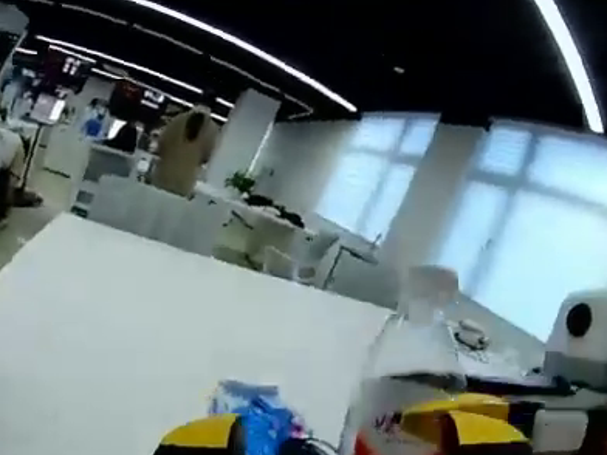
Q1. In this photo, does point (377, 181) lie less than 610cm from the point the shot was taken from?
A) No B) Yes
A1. B

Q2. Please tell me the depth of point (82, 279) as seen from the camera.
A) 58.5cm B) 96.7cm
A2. A

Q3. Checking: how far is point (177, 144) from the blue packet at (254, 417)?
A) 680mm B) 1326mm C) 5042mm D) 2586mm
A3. D

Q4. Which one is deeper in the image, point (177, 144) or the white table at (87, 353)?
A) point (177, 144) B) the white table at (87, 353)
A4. A

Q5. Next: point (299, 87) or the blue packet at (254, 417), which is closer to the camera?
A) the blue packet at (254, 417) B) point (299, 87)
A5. A

